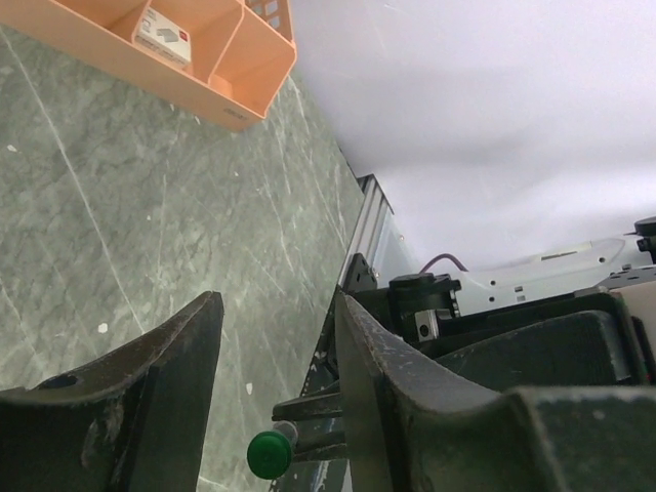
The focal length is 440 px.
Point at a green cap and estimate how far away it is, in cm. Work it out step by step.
Pixel: (269, 455)
Opposite edges: (247, 455), (291, 455)
Span in the image = 291 - 247 = 44 px
True span ≈ 1.1 cm
Distance from the camera = focal length * true span / span in the image = 440 * 1.1 / 44 = 11.0 cm
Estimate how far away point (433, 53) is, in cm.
63.0
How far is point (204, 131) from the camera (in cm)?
44.2
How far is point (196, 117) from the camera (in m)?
0.436
